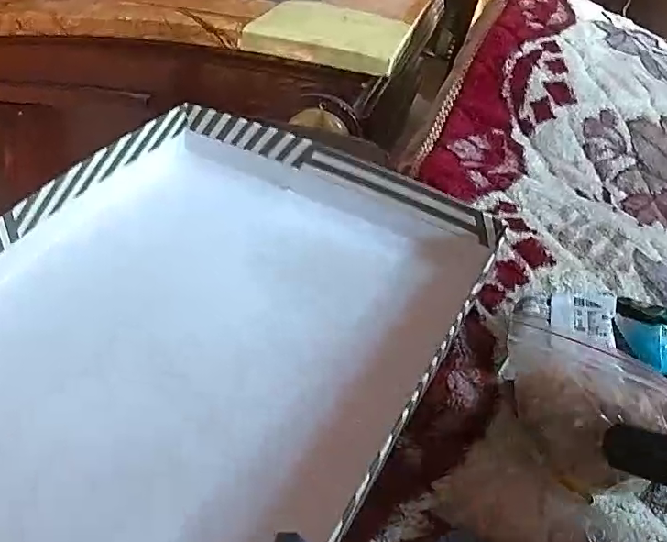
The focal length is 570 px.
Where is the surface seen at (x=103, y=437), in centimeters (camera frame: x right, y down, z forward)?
(-9.5, 6.3, 20.8)

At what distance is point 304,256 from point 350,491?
0.454 feet

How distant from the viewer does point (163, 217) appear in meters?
0.317

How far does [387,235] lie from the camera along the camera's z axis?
32.7 cm

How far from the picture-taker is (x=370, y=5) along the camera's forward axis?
2.325ft

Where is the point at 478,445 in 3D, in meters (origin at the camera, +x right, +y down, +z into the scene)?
(0.068, 0.080, 0.247)

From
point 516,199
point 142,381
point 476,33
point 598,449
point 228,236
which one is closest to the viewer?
point 598,449

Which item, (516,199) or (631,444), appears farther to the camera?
(516,199)

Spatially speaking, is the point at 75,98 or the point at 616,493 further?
the point at 75,98

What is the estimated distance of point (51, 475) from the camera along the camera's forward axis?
191mm

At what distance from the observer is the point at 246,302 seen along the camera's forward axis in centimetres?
27.6

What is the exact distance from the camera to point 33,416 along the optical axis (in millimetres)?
209

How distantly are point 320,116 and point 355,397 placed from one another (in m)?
0.456

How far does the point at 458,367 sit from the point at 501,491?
0.071 m

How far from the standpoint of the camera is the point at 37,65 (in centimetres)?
65.7

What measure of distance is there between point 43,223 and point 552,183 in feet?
1.296

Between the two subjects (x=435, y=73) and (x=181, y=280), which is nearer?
(x=181, y=280)

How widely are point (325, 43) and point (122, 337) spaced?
420 millimetres

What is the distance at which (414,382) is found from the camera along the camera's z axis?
24.8cm

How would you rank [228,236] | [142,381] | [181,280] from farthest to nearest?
[228,236] → [181,280] → [142,381]

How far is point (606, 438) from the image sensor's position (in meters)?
0.200

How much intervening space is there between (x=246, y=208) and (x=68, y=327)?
0.419ft

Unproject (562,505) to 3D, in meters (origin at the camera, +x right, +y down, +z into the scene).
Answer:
(0.105, 0.104, 0.225)
